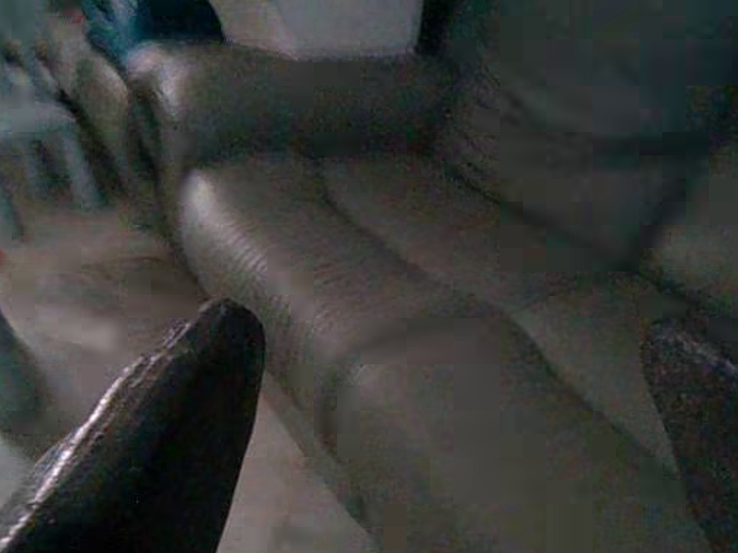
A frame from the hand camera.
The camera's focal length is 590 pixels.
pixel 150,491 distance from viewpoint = 2.5 in
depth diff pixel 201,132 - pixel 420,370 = 14.9 in
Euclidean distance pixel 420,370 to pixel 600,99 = 23.3 in
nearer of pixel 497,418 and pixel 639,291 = pixel 497,418
